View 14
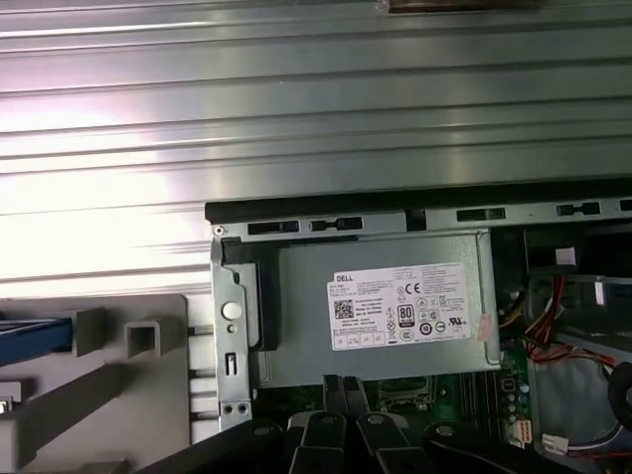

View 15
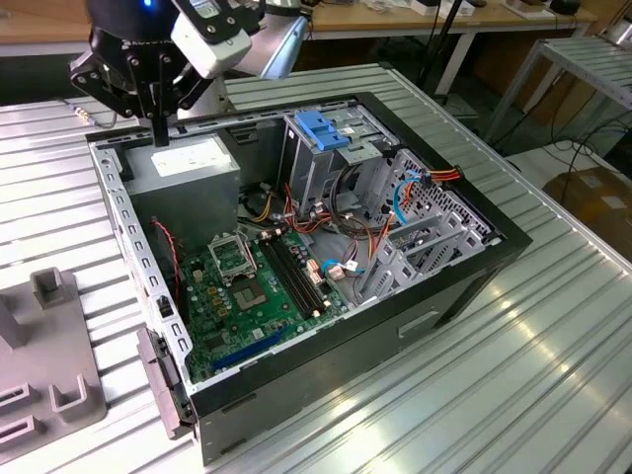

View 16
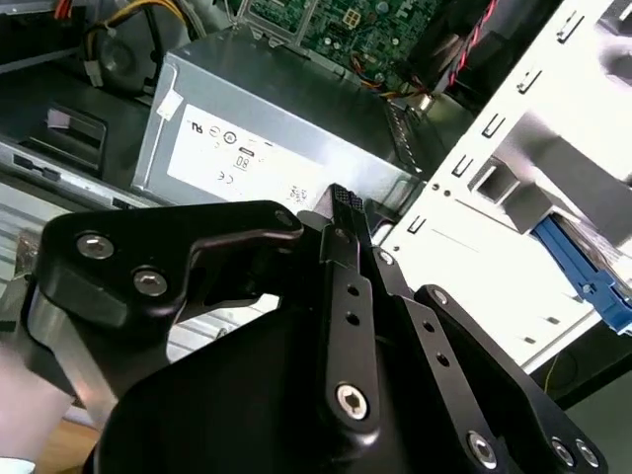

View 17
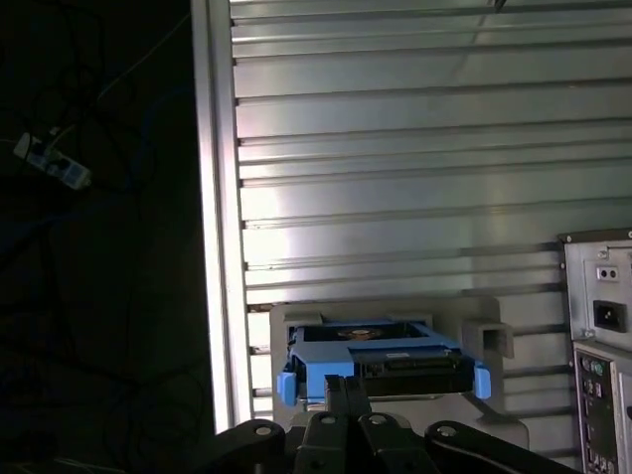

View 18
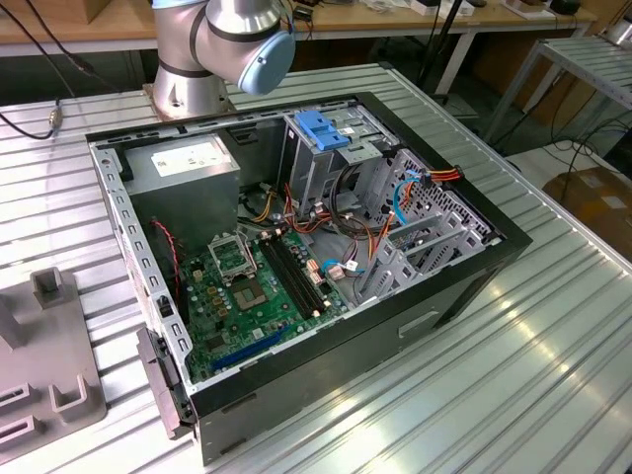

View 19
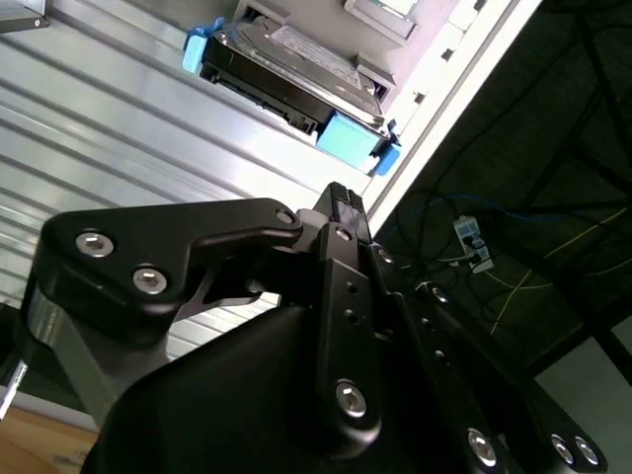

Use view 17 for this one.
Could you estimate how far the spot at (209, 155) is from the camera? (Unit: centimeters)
Approx. 37.3 cm.

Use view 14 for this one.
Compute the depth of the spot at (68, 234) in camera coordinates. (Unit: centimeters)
Approx. 37.1 cm.

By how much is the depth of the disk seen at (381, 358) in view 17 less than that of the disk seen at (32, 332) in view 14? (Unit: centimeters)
5.7 cm.

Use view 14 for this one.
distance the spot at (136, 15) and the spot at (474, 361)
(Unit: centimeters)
Approx. 42.8 cm.

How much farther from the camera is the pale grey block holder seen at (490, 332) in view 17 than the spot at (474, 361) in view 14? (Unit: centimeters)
12.9 cm.

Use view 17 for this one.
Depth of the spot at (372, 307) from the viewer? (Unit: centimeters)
Approx. 37.2 cm.

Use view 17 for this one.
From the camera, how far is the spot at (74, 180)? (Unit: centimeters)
Approx. 117.6 cm.

